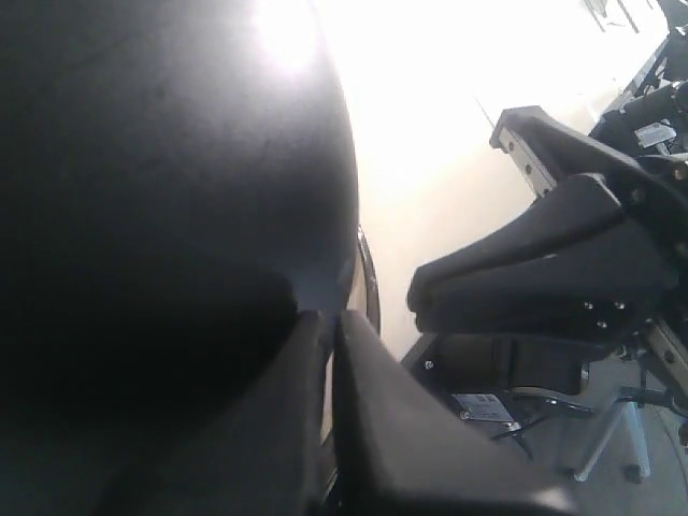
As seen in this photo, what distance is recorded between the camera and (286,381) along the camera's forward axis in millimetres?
85

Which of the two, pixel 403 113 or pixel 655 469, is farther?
pixel 655 469

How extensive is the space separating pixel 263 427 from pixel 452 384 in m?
0.555

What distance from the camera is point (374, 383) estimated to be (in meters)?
0.085

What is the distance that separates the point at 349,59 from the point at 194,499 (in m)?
0.687

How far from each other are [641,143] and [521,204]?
1.375ft

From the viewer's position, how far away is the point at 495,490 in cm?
5.3

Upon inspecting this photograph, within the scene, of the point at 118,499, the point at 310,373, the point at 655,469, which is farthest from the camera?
the point at 655,469

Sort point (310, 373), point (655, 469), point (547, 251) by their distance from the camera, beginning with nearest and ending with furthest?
point (310, 373) → point (547, 251) → point (655, 469)

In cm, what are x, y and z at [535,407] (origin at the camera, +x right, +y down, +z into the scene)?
(18.1, 16.3, 49.8)

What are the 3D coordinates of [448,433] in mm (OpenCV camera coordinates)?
(14, 26, 70)

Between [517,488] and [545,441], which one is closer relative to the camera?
[517,488]

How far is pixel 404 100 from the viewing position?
0.725 m

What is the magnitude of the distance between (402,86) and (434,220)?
193 mm

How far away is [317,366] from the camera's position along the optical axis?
92mm

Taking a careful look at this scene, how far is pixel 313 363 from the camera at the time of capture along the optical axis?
0.092 meters

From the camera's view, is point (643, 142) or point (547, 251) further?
point (643, 142)

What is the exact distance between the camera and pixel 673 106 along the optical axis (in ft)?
3.157

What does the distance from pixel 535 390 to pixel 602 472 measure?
2.019 metres

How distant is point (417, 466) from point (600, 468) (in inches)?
97.01

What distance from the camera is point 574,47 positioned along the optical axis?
1.031 m

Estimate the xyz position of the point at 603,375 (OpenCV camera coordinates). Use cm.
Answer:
(23.2, 12.6, 47.4)

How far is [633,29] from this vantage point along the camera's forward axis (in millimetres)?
1201
